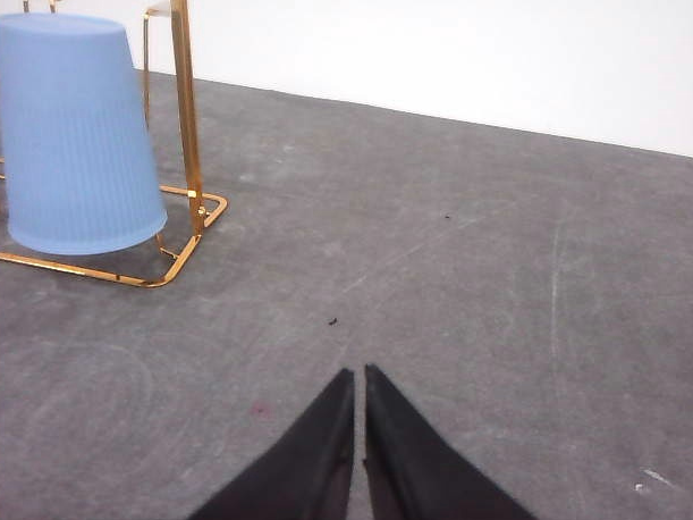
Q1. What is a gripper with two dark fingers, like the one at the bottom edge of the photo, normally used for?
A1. Grasping and picking up objects

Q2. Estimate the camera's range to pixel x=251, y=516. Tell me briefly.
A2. Roughly 67mm from the viewpoint.

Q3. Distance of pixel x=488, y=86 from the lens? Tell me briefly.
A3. Somewhere near 647mm.

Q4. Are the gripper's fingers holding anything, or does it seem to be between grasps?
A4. Holding nothing; between grasps

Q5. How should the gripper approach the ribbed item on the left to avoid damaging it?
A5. Slowly, with a gentle grip

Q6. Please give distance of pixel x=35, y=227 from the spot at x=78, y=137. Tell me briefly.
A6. Roughly 54mm.

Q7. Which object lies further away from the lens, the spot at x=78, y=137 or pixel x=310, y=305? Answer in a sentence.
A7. Pixel x=310, y=305 is the farther one.

